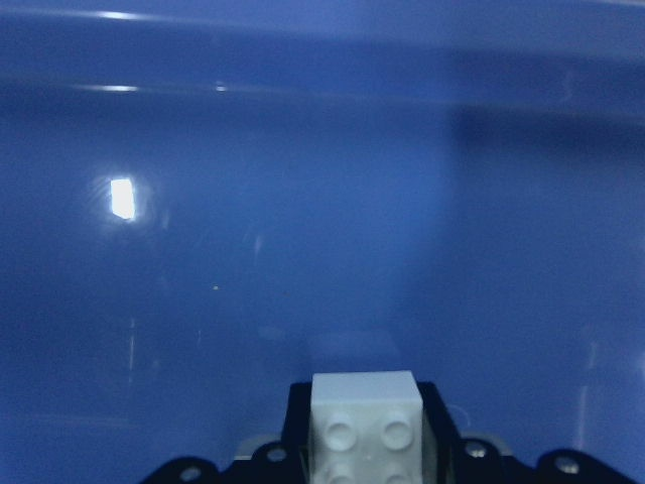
Prompt: What is the distance between the camera and the spot at <406, 31>?
Response: 14cm

Prompt: camera to the spot at <543, 190> distance pls
Response: 15cm

Prompt: The spot at <329, 261> is how far from the spot at <521, 37>?
Response: 9cm

Prompt: Tell me how far into the scene the spot at <70, 17> sits, measured from the camera.
Response: 14cm

Prompt: Please compute the straight-line distance between the spot at <406, 31> and the spot at <70, 17>.
Response: 10cm

Prompt: Say the depth of the spot at <329, 261>.
Response: 16cm

Prompt: How much distance separates the camera from the spot at <594, 52>?
Response: 15cm

Prompt: Not the pixel distance, the real one: how far is the spot at <543, 190> from the spot at <594, 52>?
Response: 4cm

